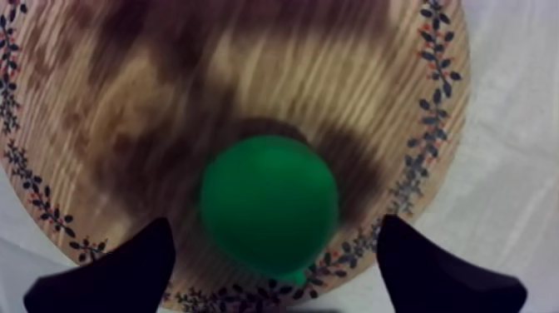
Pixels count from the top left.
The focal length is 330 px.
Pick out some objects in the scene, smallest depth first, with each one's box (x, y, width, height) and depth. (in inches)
green balloon: [200, 136, 139, 147]; 4.9 in
round wooden board: [0, 0, 470, 311]; 6.3 in

